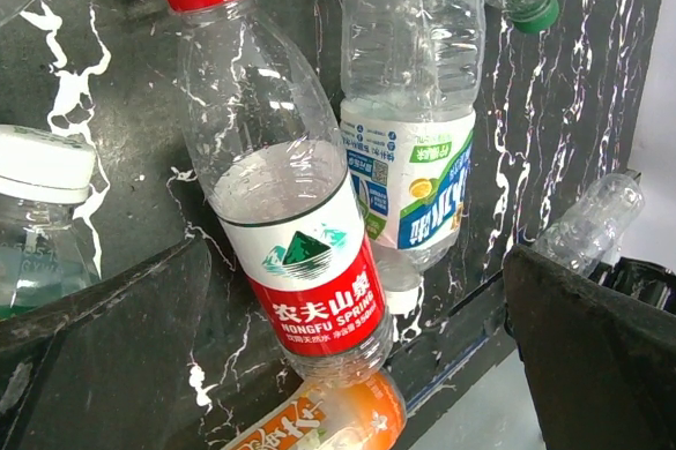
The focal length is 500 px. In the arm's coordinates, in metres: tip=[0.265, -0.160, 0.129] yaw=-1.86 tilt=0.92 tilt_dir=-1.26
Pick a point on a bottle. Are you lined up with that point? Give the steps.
Bottle: at (258, 118)
Going straight down, the gripper lands at: (226, 188)
Gap right in the picture: about 0.009 m
Gap up in the picture: about 0.028 m
Picture right, in the arm's axes = (cos(yaw), sin(yaw)) = (cos(-1.86), sin(-1.86)) = (-0.285, -0.958)
Picture up, in the arm's axes = (-sin(yaw), cos(yaw)) = (0.958, -0.285)
Move = gap right * picture right + gap up * picture up = 0.009 * (-0.285, -0.958) + 0.028 * (0.958, -0.285) = (0.024, -0.017) m
New position = tip + move = (0.265, -0.160) + (0.024, -0.017) = (0.289, -0.177) m
Length of the move = sqrt(0.024^2 + (-0.017)^2) = 0.029 m
Lined up (within 0.02 m)? 0.029 >= 0.02, so no
